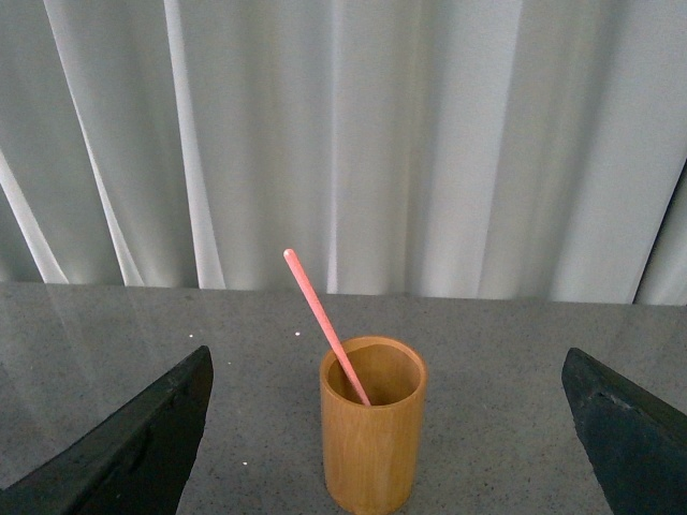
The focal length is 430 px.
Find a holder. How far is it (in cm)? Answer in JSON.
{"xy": [370, 452], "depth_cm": 31.1}
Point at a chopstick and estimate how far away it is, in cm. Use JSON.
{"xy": [323, 315], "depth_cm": 33.3}
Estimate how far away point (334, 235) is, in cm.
59.9
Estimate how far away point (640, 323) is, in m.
0.59
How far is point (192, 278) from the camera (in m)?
0.68
